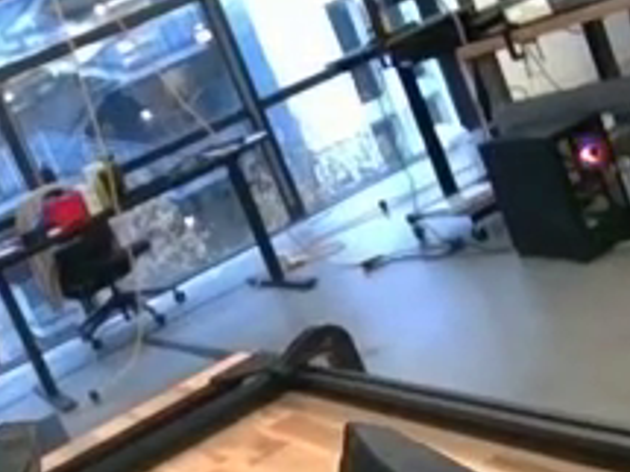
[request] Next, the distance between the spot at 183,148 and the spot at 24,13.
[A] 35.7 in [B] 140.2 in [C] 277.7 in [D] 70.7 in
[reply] A
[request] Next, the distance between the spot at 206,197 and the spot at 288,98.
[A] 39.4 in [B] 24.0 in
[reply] B
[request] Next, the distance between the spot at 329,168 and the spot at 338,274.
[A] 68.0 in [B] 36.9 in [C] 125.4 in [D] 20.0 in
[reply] D
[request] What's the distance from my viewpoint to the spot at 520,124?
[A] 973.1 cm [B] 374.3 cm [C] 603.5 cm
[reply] B
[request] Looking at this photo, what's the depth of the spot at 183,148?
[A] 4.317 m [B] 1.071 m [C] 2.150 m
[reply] A
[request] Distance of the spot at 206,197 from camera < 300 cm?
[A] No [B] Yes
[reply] A
